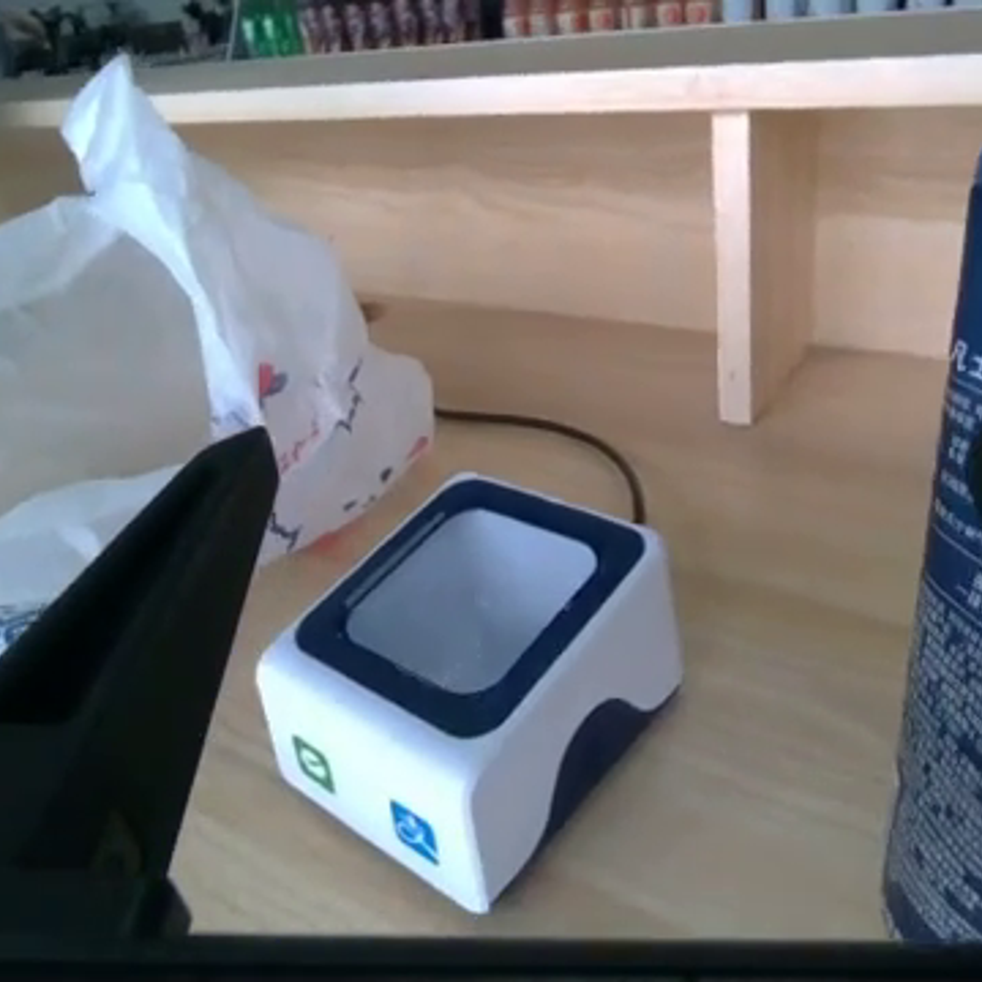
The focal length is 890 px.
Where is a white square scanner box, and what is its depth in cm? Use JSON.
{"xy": [465, 683], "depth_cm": 24.9}
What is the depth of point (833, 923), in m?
0.234
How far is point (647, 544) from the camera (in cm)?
27.4
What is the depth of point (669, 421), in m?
0.461
